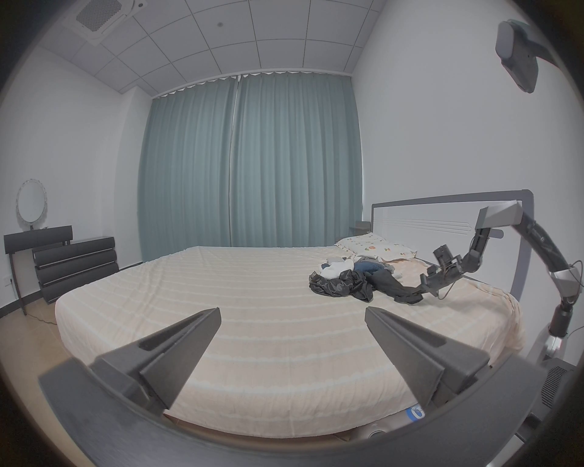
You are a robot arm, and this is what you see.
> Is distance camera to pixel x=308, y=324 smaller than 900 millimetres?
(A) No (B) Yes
(B) Yes
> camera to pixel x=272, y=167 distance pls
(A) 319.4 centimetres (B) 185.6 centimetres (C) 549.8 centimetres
(B) 185.6 centimetres
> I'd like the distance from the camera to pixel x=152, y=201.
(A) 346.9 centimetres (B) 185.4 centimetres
(B) 185.4 centimetres
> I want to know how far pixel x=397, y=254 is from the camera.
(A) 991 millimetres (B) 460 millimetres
(A) 991 millimetres
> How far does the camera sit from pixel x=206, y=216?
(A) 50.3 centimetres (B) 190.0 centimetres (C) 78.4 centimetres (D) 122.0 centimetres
(B) 190.0 centimetres
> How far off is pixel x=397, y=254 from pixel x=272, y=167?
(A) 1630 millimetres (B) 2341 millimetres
(A) 1630 millimetres
